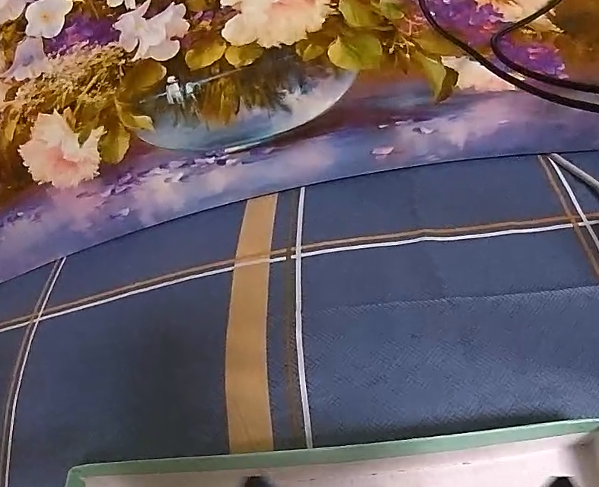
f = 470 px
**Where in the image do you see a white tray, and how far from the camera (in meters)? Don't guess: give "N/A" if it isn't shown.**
(597, 450), 0.173 meters

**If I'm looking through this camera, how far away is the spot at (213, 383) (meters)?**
0.262 meters.

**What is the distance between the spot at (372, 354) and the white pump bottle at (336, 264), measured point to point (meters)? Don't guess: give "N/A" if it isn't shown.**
N/A

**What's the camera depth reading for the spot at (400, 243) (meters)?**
0.304 meters.

